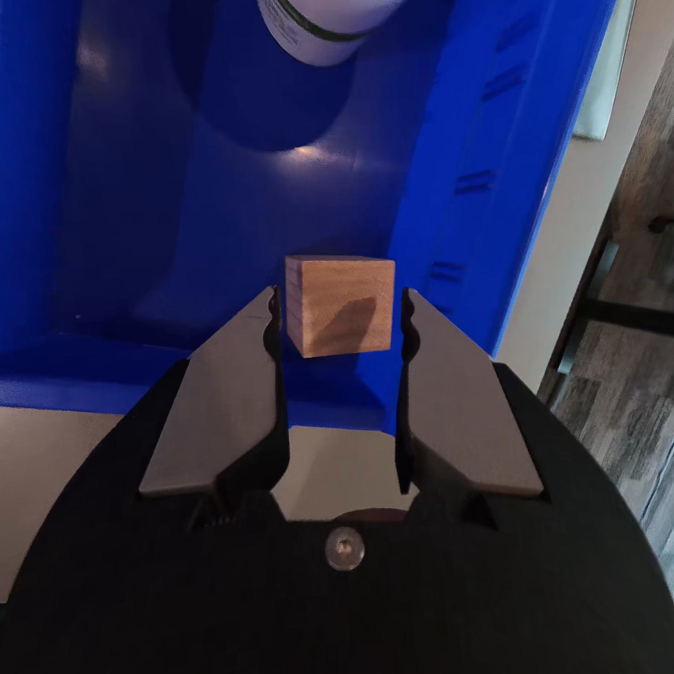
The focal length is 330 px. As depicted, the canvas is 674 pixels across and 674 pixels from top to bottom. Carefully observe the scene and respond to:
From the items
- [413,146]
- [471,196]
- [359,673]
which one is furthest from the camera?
[413,146]

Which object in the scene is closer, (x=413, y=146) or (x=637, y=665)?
(x=637, y=665)

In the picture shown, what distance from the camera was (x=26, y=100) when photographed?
128 mm

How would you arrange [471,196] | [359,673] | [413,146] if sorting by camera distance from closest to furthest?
[359,673] < [471,196] < [413,146]

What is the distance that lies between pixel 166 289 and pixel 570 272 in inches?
12.66

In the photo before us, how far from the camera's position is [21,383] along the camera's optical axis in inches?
5.62

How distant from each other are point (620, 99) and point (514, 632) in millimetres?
372

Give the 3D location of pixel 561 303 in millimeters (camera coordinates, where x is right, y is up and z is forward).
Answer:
(203, 32, 293)

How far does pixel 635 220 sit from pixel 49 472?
6.194 ft

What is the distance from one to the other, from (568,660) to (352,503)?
10.19 inches

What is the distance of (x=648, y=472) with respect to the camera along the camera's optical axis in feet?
6.152

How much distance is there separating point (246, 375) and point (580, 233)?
31.9cm

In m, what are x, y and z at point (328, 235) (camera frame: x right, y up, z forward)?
(-0.005, 0.067, 0.211)

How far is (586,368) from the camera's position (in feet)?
4.795

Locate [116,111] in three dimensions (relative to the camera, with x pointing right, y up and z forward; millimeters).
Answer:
(-110, 113, 161)

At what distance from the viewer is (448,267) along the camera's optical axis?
175mm

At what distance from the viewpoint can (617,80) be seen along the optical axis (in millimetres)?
241

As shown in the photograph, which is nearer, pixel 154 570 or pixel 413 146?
pixel 154 570

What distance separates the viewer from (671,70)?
1.170m

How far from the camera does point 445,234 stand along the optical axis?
0.179 meters

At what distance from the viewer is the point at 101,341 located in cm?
18.7

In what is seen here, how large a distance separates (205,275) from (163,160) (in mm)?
64

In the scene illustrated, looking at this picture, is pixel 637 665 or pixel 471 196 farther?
pixel 471 196
